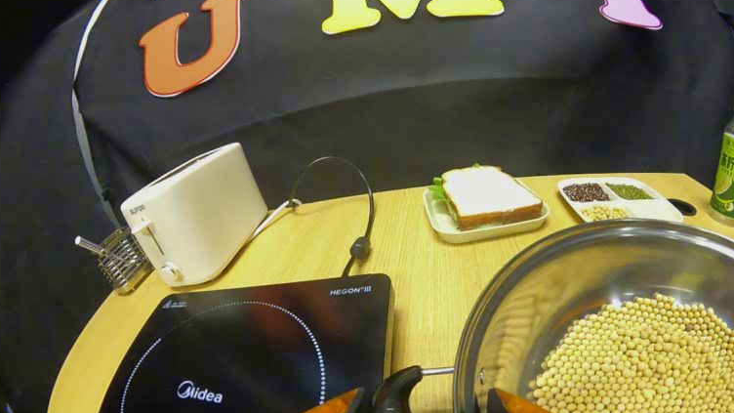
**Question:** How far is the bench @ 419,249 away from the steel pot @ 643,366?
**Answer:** about 24.8cm

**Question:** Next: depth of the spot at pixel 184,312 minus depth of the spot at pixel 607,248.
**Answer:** about 7.9cm

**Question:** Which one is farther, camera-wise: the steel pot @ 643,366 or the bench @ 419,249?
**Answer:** the bench

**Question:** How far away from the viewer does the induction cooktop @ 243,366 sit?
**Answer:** about 16.6cm

